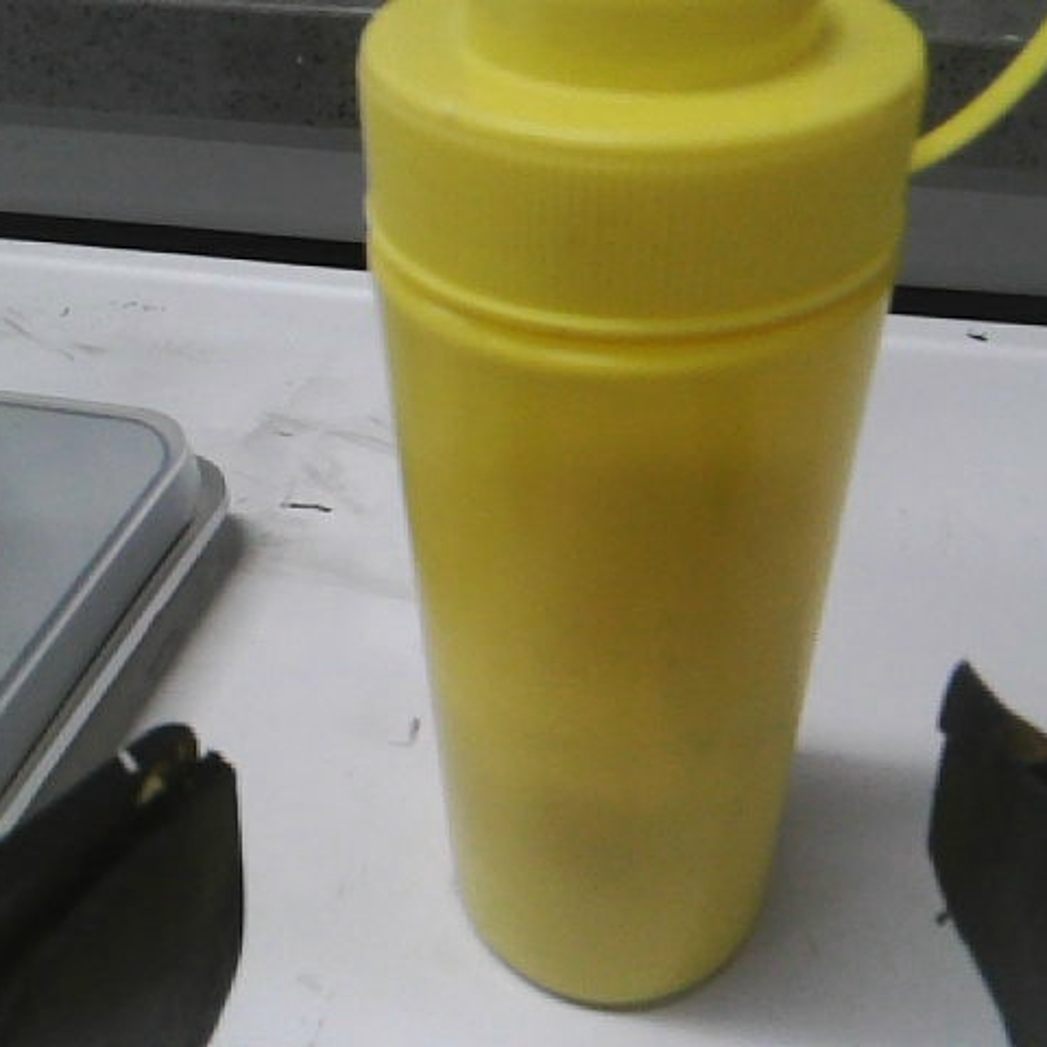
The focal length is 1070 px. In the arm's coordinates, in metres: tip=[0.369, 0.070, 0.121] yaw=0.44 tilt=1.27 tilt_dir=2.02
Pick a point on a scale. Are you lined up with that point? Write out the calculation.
Scale: pixel (42, 528)
Spot straight below the gripper: below the image
Gap right in the image ≈ -0.122 m
Gap up in the image ≈ 0.118 m
Image right, in the arm's axes = (cos(yaw), sin(yaw)) = (cos(0.44), sin(0.44)) = (0.905, 0.426)
Image up, in the arm's axes = (-sin(yaw), cos(yaw)) = (-0.426, 0.905)
Move = gap right × image right + gap up × image up = -0.122 × (0.905, 0.426) + 0.118 × (-0.426, 0.905) = (-0.161, 0.055) m
Target = tip + move = (0.369, 0.070) + (-0.161, 0.055) = (0.208, 0.125) m
Length of the move = √((-0.161)² + 0.055²) = 0.170 m
Lined up (within 0.02 m)? 0.170 ≥ 0.02, so no
